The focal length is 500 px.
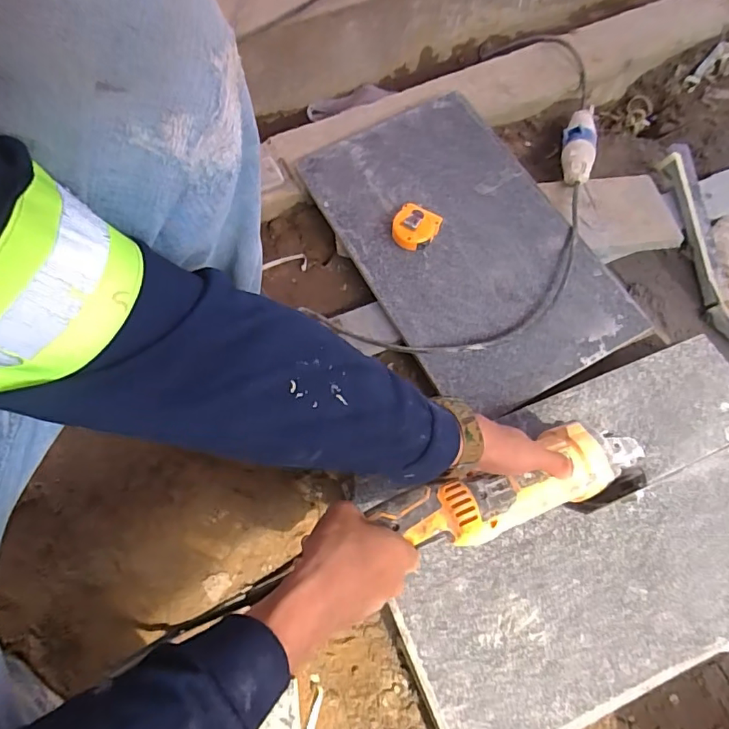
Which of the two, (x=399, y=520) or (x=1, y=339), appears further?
(x=399, y=520)

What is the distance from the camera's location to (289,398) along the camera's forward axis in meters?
0.287

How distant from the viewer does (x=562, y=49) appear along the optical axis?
87.0 centimetres

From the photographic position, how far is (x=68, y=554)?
0.578 m

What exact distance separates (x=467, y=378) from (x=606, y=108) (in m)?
0.693

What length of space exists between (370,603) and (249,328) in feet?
0.758

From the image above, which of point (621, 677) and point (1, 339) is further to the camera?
point (621, 677)

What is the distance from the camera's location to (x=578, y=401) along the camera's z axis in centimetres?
59.5

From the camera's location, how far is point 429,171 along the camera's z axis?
0.728m

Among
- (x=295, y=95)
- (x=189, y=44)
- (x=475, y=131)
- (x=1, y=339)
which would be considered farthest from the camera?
(x=295, y=95)

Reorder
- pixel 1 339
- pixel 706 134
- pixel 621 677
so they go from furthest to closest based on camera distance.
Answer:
pixel 706 134, pixel 621 677, pixel 1 339

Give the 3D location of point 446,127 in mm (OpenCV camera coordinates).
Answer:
(123, -354, 745)

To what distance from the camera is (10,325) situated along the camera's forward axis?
0.182 meters

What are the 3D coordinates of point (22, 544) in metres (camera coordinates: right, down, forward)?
(-0.398, 0.209, 0.580)

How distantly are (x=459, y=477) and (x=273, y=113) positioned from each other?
3.190 ft

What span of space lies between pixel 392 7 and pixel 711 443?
98.0 centimetres

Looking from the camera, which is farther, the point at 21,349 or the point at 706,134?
the point at 706,134

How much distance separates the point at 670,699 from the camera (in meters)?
0.509

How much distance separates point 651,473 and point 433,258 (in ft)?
1.218

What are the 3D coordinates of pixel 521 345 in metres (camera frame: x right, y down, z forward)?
(0.200, -0.025, 0.636)

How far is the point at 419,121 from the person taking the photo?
29.60 inches

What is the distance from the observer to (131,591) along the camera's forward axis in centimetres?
56.2

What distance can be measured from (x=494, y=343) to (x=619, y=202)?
342mm
